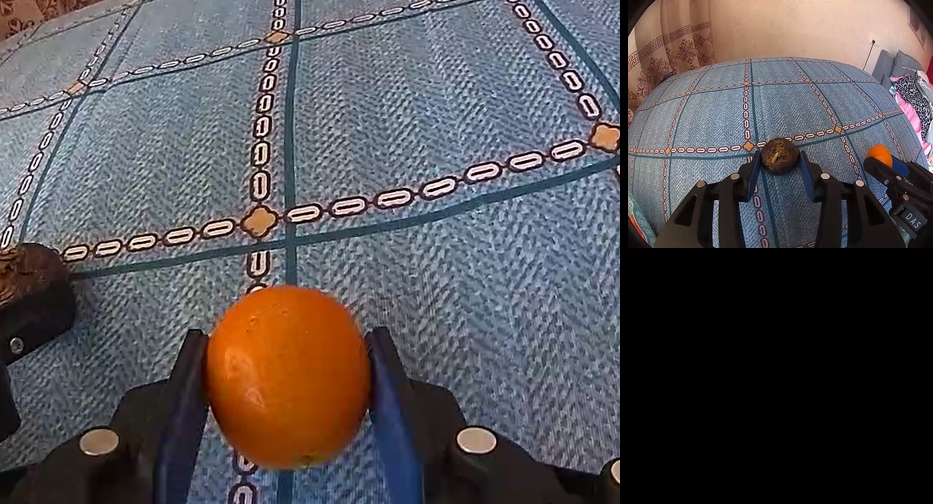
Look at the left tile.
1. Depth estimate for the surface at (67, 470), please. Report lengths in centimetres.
roughly 7.0 centimetres
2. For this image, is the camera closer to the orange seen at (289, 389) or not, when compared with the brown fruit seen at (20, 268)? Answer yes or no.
yes
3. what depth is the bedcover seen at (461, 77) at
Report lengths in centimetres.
roughly 19.7 centimetres
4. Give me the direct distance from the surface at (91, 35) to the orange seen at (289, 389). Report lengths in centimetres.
roughly 33.8 centimetres
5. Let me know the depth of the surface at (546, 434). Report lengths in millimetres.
roughly 115 millimetres
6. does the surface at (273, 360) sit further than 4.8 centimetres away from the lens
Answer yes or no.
yes
